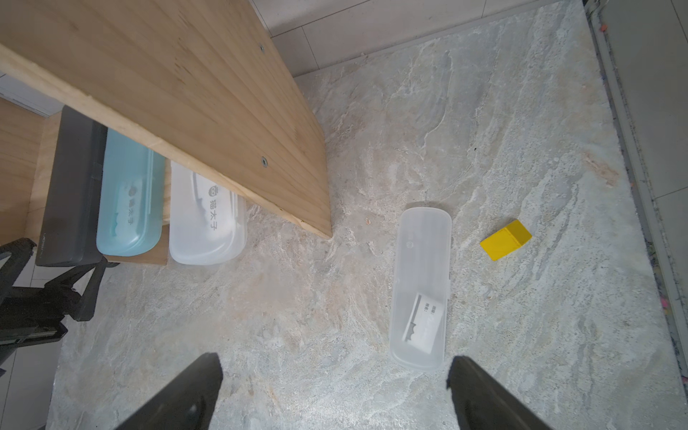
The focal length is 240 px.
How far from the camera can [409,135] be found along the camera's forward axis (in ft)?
1.35

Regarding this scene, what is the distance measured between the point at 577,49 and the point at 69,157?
0.70 metres

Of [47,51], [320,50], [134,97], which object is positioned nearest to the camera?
[47,51]

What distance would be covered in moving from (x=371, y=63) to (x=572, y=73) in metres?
0.31

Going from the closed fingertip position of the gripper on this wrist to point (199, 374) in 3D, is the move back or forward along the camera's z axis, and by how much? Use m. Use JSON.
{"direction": "back", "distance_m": 0.018}

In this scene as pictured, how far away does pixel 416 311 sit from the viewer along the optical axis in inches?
13.56

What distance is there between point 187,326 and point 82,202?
305mm

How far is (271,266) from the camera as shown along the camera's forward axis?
17.83 inches

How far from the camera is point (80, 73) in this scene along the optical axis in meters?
0.10

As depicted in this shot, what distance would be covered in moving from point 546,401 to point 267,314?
41.1 centimetres

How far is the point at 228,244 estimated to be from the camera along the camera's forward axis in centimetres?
20.9

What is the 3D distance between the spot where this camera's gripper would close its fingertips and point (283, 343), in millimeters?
360

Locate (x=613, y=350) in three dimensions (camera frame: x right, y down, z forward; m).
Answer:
(0.334, 0.134, 0.286)

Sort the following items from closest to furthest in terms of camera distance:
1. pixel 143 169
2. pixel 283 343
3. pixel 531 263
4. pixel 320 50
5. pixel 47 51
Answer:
1. pixel 47 51
2. pixel 143 169
3. pixel 531 263
4. pixel 283 343
5. pixel 320 50

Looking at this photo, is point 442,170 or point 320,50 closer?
point 442,170

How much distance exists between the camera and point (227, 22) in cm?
20.5

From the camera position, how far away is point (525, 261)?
0.33 metres

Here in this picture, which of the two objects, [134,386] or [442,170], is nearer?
[442,170]

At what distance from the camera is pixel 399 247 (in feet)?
1.22

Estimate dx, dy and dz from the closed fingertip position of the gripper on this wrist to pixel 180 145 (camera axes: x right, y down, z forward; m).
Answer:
(-0.093, -0.097, 0.051)

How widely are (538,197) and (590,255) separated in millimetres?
88

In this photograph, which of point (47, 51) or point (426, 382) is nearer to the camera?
point (47, 51)

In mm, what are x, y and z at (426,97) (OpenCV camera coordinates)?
(162, -210, 416)

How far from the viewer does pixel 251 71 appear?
0.23m

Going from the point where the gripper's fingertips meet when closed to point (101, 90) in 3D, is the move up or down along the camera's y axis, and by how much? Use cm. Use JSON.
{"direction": "up", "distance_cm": 10.9}

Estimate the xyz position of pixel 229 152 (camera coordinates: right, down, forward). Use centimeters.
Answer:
(-8.1, -5.5, 18.8)

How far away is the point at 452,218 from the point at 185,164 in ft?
1.15
